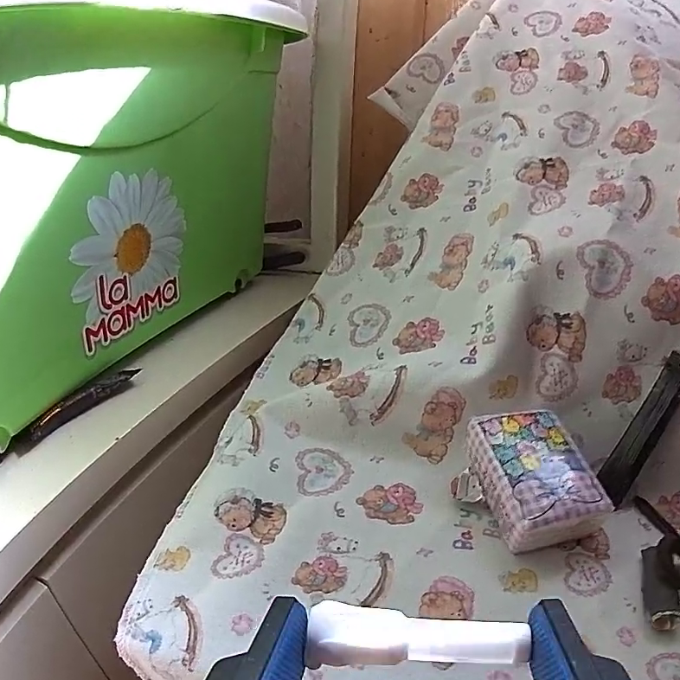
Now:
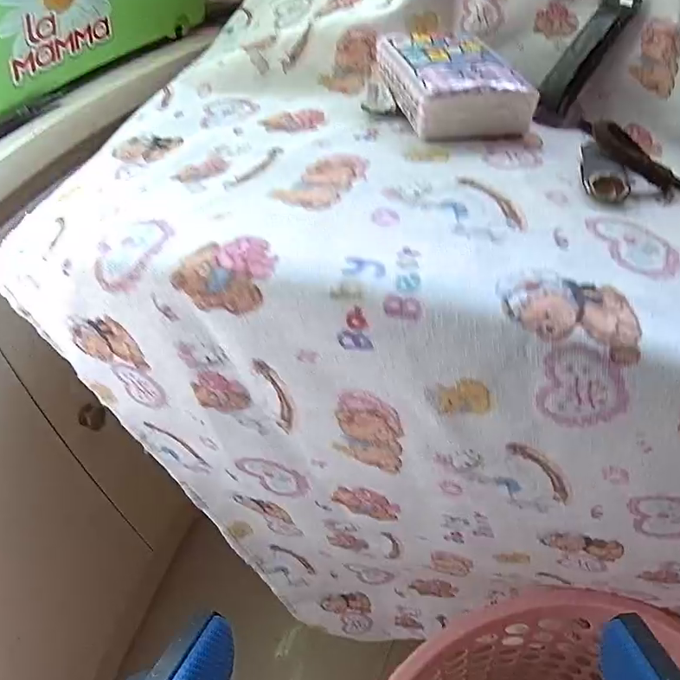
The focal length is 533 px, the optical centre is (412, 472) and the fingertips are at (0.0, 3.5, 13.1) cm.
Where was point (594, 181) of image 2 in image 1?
[656, 618]
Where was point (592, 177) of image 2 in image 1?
[654, 614]
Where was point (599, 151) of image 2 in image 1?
[659, 575]
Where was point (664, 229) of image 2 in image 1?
out of view
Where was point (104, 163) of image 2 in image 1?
[205, 519]
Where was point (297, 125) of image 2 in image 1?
[394, 510]
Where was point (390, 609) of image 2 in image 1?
out of view
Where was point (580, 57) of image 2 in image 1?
[644, 435]
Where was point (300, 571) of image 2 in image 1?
out of view
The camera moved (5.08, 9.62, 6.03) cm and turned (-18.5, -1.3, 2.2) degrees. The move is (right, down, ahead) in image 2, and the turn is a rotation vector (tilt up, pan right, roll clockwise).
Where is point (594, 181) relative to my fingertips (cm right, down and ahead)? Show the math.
In image 1: (656, 618)
Lens distortion: too large to triangulate
Estimated depth ≈ 16.7 cm
Right of the camera ≈ 6.7 cm
Down from the camera ≈ -10.8 cm
From the fingertips = (right, down, depth) - fingertips = (6.7, -10.8, 16.7) - (0.0, 3.5, 13.1) = (6.7, -14.3, 3.6) cm
Would closing now pinch that exact spot? no
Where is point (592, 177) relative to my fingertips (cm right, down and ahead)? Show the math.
In image 1: (654, 614)
Lens distortion: too large to triangulate
Estimated depth ≈ 16.6 cm
Right of the camera ≈ 6.6 cm
Down from the camera ≈ -10.8 cm
From the fingertips = (right, down, depth) - fingertips = (6.6, -10.8, 16.6) - (0.0, 3.5, 13.1) = (6.6, -14.3, 3.5) cm
Would closing now pinch that exact spot? no
